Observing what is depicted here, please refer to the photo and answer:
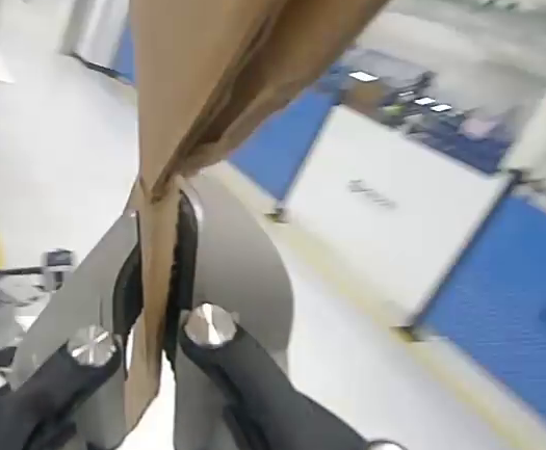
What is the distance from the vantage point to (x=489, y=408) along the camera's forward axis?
320.9cm

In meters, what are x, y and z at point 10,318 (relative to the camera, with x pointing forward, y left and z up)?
(0.471, 0.260, -0.098)

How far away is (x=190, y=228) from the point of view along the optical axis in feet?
0.34

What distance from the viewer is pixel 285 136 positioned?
457.5cm

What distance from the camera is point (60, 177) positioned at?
333.4cm

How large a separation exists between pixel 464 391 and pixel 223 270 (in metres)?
3.52

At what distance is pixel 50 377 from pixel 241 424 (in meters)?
0.03

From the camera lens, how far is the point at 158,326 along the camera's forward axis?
0.10 meters

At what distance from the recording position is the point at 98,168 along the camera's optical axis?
386.8cm

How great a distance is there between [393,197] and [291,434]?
3806 millimetres

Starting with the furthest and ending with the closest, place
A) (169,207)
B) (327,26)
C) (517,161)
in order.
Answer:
1. (517,161)
2. (169,207)
3. (327,26)

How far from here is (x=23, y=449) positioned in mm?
65

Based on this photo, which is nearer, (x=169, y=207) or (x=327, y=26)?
(x=327, y=26)

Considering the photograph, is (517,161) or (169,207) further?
(517,161)

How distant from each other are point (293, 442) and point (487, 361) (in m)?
3.48

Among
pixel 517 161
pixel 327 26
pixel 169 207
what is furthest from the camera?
pixel 517 161

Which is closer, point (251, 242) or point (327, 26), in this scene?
point (327, 26)

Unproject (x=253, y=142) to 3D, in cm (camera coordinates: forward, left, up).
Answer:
(483.7, 15.5, 78.5)

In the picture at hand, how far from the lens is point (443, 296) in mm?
3473

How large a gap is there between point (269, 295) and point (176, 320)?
1.9cm

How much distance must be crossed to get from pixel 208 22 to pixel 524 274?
3.40m

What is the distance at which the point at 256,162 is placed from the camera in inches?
187.50

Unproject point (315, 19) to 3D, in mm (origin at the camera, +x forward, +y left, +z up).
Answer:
(67, -6, 27)
